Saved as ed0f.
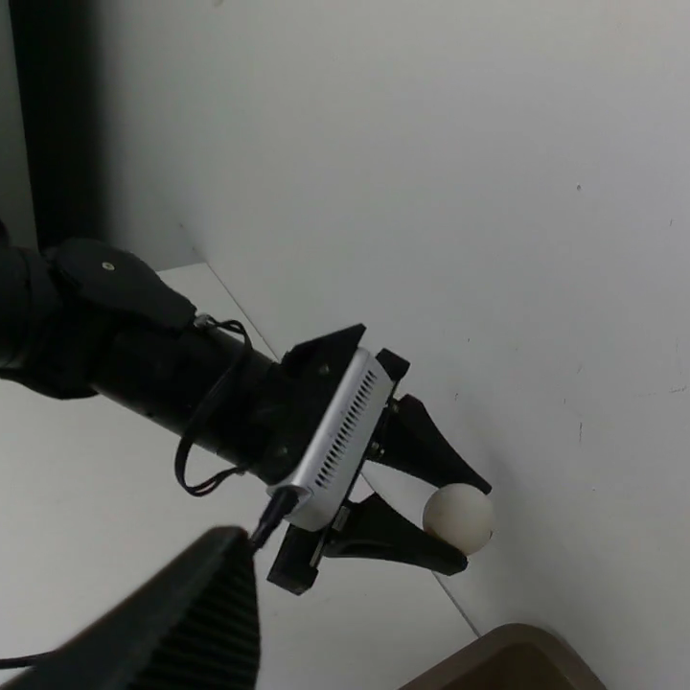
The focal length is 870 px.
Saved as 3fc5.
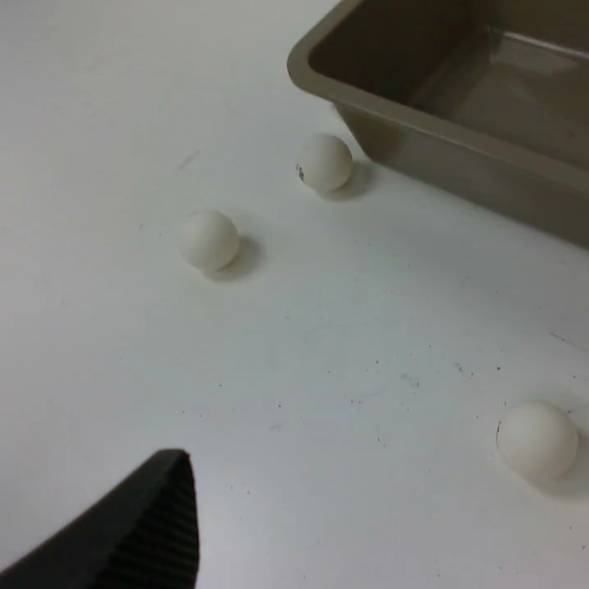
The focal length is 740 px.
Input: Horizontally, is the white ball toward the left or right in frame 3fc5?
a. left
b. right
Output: b.
